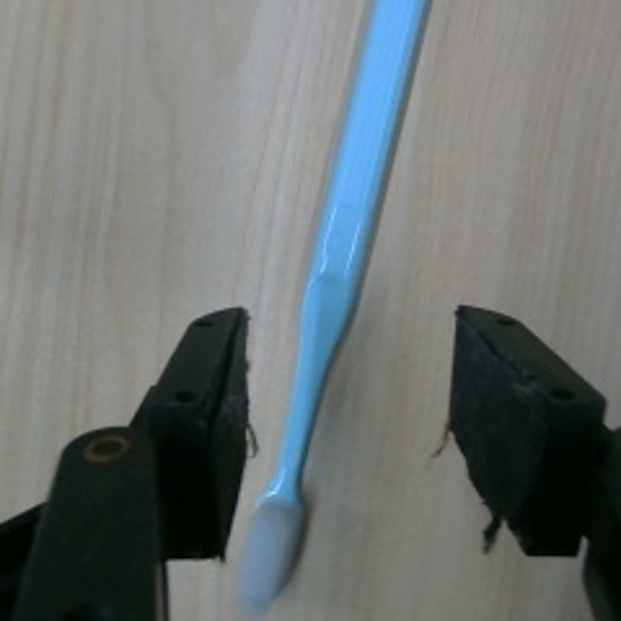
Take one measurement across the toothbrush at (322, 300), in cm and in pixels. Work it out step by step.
Real size ≈ 1.3 cm
Edges: (303, 296), (353, 308)
Size in pixels = √((353 − 303)² + (308 − 296)²) = 51 px
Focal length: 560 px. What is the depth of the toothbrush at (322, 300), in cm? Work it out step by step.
Depth = focal length × real size / size in pixels = 560 × 1.3 / 51 = 14.3 cm
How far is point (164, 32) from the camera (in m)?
0.15
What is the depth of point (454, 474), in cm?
13.2
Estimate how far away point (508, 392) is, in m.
0.08
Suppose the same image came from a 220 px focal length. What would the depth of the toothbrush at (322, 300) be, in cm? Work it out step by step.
Depth = focal length × real size / size in pixels = 220 × 1.3 / 51 = 5.6 cm
